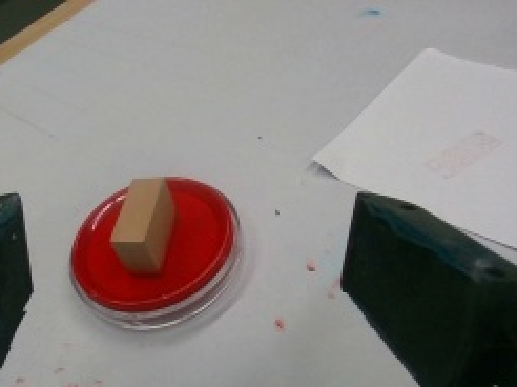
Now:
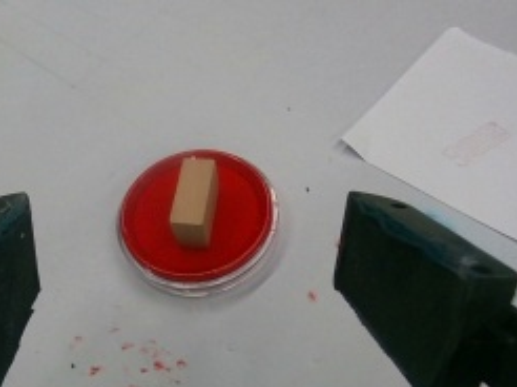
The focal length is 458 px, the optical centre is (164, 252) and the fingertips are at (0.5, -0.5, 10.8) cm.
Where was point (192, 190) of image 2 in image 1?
[137, 207]
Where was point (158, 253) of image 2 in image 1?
[108, 283]
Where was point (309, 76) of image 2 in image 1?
[281, 105]
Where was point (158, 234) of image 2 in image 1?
[109, 264]
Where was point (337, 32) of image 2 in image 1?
[310, 65]
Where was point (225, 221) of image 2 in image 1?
[180, 245]
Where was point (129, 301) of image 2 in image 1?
[78, 338]
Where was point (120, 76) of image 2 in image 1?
[95, 122]
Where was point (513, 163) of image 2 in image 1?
[505, 169]
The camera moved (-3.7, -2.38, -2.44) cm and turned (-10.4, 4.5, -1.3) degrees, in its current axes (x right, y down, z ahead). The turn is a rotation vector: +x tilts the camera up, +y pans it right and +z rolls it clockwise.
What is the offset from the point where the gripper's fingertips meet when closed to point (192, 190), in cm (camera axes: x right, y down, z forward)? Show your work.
Match in image 1: (137, 207)
Lens distortion: small
With the camera's turn undone = (137, 207) rotated by (10.4, -4.5, 1.3) degrees = (101, 119)
Parallax in x = 101 − 192 = -91 px
Pixels from centre = 101 − 164 = -63 px
Depth = (focal length × move right − pixels from centre × move ahead) / parallax = (458 × (-3.7) − (-63) × (-2.44)) / (-91) = (-1694.6 − 153.72) / (-91) = -1848.32 / (-91) = 20.3 cm
Right of the camera = (x − centre x) × depth / focal length = (192 − 164) × 20.3 / 458 = 1.2 cm
Down from the camera = (y − centre y) × depth / focal length = (190 − 252) × 20.3 / 458 = -2.7 cm
From the fingertips = (right, down, depth) − fingertips = (1.2, -2.7, 20.3) − (0.5, -0.5, 10.8) = (0.7, -2.2, 9.5) cm
Between the fingers? no
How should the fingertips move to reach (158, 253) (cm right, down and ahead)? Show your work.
Match in image 1: (108, 283)
Lens distortion: small
With the camera's turn undone = (108, 283) rotated by (10.4, -4.5, 1.3) degrees = (71, 198)
Parallax in x = 71 − 158 = -87 px
Pixels from centre = 71 − 164 = -93 px
Depth = (focal length × move right − pixels from centre × move ahead) / parallax = (458 × (-3.7) − (-93) × (-2.44)) / (-87) = (-1694.6 − 226.92) / (-87) = -1921.52 / (-87) = 22.1 cm
Right of the camera = (x − centre x) × depth / focal length = (158 − 164) × 22.1 / 458 = -0.3 cm
Down from the camera = (y − centre y) × depth / focal length = (253 − 252) × 22.1 / 458 = 0.0 cm
From the fingertips = (right, down, depth) − fingertips = (-0.3, 0.0, 22.1) − (0.5, -0.5, 10.8) = (-0.8, 0.5, 11.3) cm
Between the fingers? no
